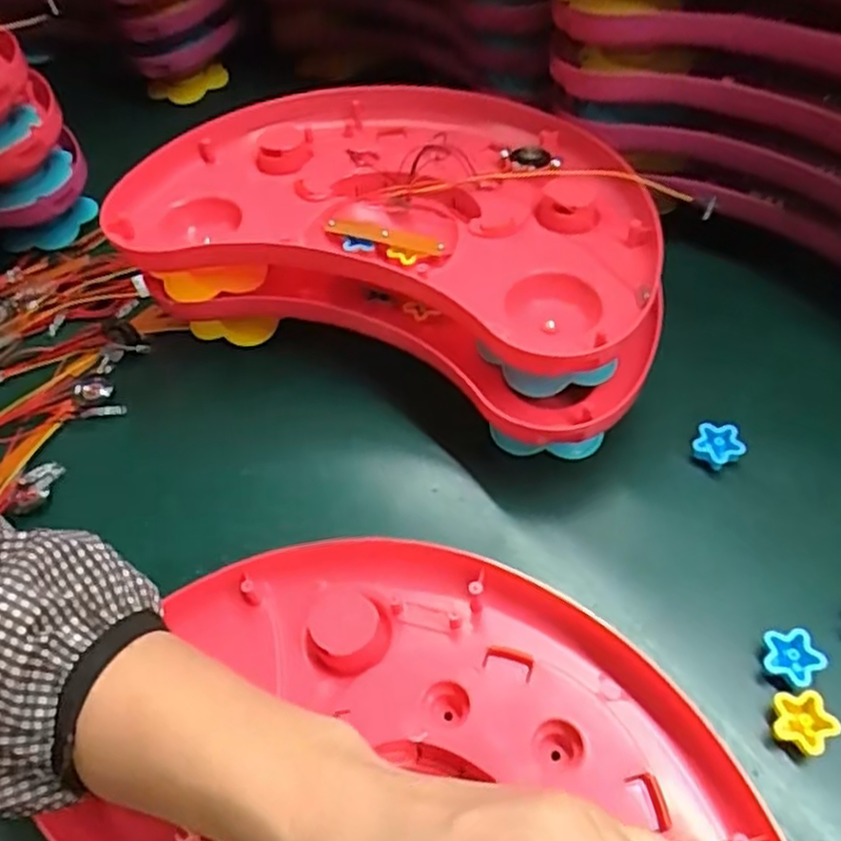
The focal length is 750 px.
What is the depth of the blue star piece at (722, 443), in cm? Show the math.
Edge pixels: (690, 447), (746, 447)
True span ≈ 3.2 cm
Span in the image = 746 - 690 = 56 px
Depth = focal length · true span / span in the image = 750 · 3.2 / 56 = 42.9 cm
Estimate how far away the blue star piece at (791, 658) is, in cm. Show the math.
Edge pixels: (761, 658), (827, 658)
True span ≈ 3.1 cm
Span in the image = 827 - 761 = 66 px
Depth = focal length · true span / span in the image = 750 · 3.1 / 66 = 35.2 cm
